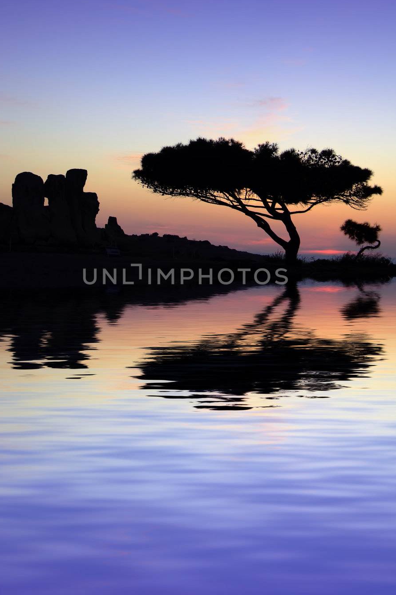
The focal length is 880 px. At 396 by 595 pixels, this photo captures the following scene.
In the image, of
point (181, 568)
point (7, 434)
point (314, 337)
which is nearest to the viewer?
point (181, 568)

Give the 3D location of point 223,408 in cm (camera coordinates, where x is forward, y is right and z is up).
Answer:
(1158, 33, -145)

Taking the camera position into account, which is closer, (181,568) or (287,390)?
(181,568)

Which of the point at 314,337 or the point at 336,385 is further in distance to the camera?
the point at 314,337

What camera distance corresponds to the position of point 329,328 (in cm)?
2434

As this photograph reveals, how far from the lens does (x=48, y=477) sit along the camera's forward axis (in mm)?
7966

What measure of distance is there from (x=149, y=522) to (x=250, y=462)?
2112 mm

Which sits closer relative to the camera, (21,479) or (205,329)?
(21,479)

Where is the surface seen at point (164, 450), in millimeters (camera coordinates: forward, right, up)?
(9056, -339, -1564)

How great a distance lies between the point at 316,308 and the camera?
32.3 meters

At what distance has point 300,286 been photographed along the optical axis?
167ft

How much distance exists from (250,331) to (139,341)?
3.87 m

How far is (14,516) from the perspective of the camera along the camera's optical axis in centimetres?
679

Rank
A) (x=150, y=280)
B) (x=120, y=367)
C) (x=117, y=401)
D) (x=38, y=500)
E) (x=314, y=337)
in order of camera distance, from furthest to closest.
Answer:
(x=150, y=280), (x=314, y=337), (x=120, y=367), (x=117, y=401), (x=38, y=500)

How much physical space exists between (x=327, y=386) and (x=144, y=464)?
5784 millimetres

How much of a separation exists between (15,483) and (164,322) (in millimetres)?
17787

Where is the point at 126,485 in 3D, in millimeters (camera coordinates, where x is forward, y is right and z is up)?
(7709, -625, -1632)

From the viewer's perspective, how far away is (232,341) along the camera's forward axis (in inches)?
800

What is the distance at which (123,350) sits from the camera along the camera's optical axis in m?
18.4

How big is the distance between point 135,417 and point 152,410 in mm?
580

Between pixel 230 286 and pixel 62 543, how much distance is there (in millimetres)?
43065

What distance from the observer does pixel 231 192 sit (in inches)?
2571

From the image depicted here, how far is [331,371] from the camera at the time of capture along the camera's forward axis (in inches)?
608
